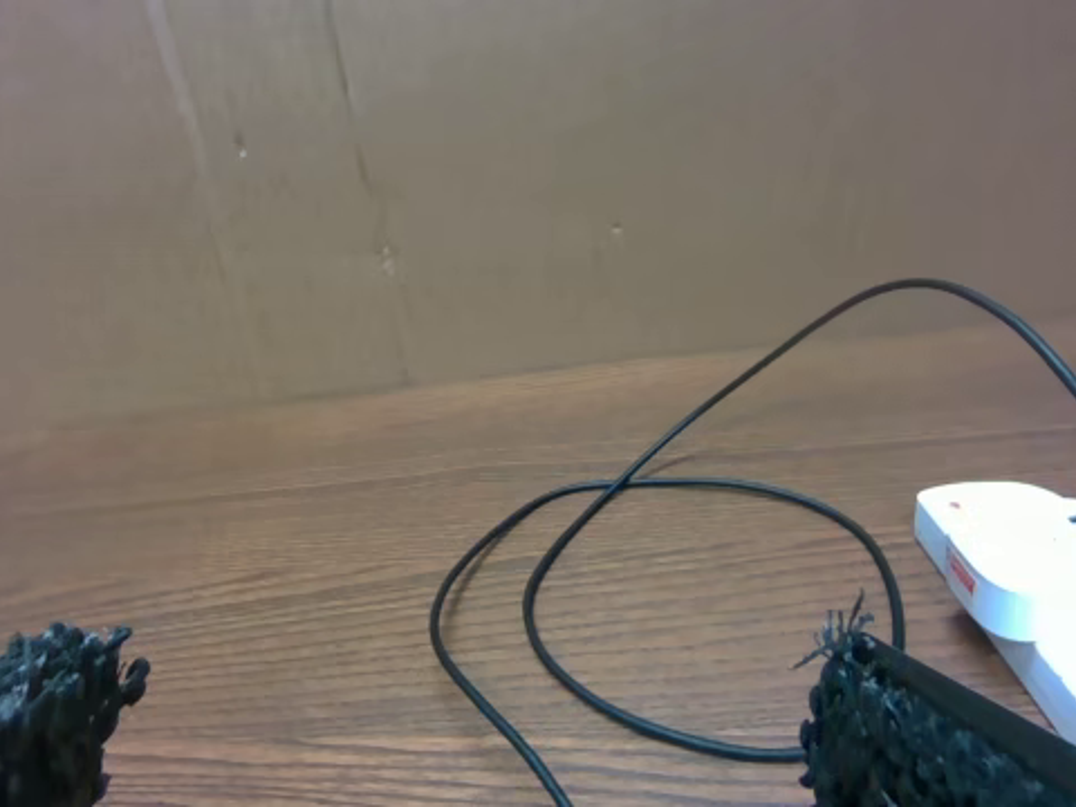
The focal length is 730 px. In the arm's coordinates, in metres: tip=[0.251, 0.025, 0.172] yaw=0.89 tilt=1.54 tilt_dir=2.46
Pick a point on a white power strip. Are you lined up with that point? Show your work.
White power strip: at (1070, 595)
Where the gripper would land if it went straight down: below the picture
Offset right in the picture: about 0.193 m
Offset up in the picture: about 0.132 m
Picture right, in the arm's axes = (cos(yaw), sin(yaw)) = (cos(0.89), sin(0.89)) = (0.629, 0.777)
Picture up, in the arm's axes = (-sin(yaw), cos(yaw)) = (-0.777, 0.629)
Move = offset right * picture right + offset up * picture up = 0.193 * (0.629, 0.777) + 0.132 * (-0.777, 0.629) = (0.019, 0.233) m
Goal = tip + move = (0.251, 0.025) + (0.019, 0.233) = (0.270, 0.258) m
Length of the move = sqrt(0.019^2 + 0.233^2) = 0.234 m
Lined up (within 0.02 m)? 0.234 >= 0.02, so no
